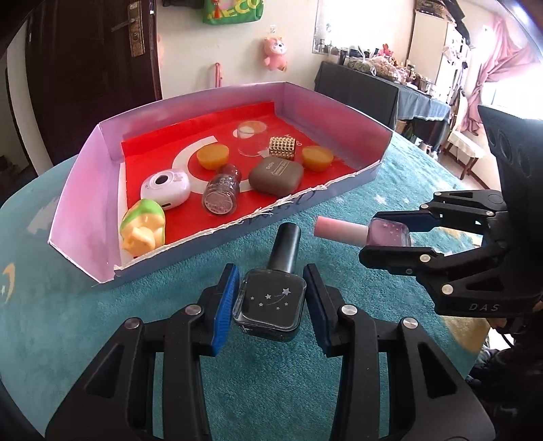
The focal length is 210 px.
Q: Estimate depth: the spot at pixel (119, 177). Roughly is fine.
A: About 21 centimeters from the camera.
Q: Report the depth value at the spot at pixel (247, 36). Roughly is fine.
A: Approximately 88 centimeters.
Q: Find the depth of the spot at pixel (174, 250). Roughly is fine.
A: Depth: 12 centimeters.
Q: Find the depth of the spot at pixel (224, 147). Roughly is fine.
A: Maybe 23 centimeters.
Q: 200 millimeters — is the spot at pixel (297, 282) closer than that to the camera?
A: Yes
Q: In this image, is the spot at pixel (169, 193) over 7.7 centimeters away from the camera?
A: Yes
